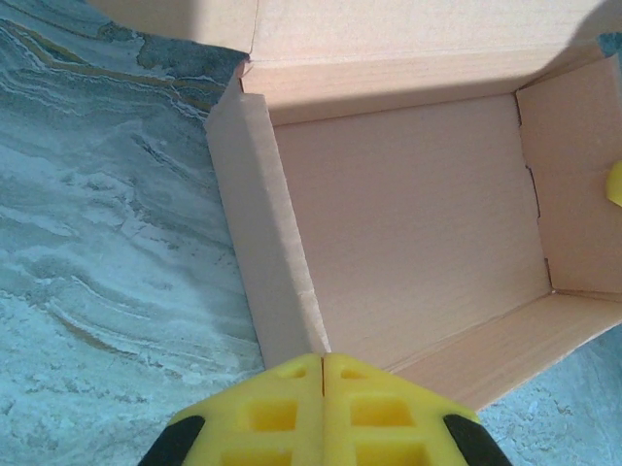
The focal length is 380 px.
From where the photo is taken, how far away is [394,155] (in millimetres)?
146

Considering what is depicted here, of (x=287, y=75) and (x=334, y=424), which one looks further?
(x=287, y=75)

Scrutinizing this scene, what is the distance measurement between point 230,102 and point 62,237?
0.062 metres

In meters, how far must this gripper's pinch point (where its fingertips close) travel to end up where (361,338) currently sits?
0.047

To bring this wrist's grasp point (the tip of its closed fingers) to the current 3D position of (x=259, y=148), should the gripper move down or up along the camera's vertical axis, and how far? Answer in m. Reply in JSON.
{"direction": "up", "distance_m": 0.055}

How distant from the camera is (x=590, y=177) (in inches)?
6.12

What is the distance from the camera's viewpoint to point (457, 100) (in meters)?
0.161

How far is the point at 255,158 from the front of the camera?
0.088m

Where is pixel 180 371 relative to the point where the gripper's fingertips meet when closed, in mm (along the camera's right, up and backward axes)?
(-43, -8, -25)

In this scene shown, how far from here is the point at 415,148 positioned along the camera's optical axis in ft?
0.494

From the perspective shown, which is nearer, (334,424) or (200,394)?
(334,424)

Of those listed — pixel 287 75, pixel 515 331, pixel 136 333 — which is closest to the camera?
pixel 287 75

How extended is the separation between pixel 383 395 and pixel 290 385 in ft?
0.058

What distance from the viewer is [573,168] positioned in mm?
160

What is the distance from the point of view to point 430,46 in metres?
0.103

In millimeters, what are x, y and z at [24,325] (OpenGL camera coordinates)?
(-79, -25, -102)

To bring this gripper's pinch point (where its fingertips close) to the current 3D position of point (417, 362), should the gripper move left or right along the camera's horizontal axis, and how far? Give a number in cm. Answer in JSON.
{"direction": "right", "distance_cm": 3.7}

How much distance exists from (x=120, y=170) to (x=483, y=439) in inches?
4.41

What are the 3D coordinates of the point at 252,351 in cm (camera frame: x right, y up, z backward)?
(-2.1, -4.0, -12.7)

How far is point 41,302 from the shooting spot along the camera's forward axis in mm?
104

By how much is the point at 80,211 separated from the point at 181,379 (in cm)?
5.9

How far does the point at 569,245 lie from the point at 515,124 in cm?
6.0

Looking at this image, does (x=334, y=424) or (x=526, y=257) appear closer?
(x=334, y=424)

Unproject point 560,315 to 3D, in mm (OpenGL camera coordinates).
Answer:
(101, -34, -157)

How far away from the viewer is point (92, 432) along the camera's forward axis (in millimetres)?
108

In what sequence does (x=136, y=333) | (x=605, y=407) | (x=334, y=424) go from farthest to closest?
(x=605, y=407) > (x=136, y=333) > (x=334, y=424)

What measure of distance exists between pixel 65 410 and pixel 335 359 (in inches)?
3.15
